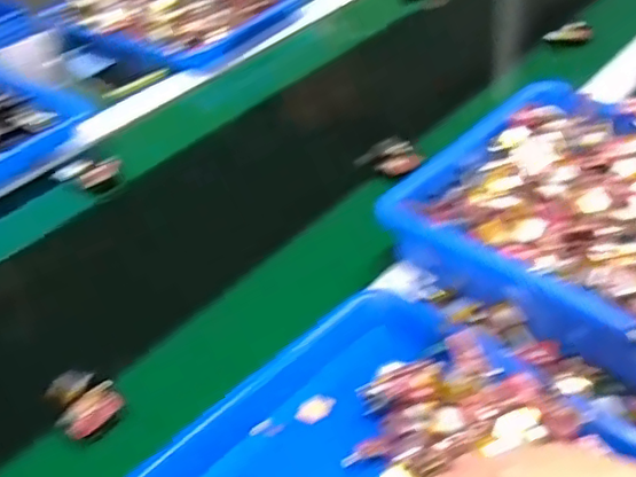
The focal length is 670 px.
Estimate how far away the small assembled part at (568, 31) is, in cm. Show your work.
Opposite edges: (542, 37), (593, 32)
Actual size ~ 6.5 cm
Size in pixels = sqrt((593 - 542)**2 + (37 - 32)**2) = 51 px
Depth = focal length * actual size / size in pixels = 670 * 6.5 / 51 = 85.4 cm
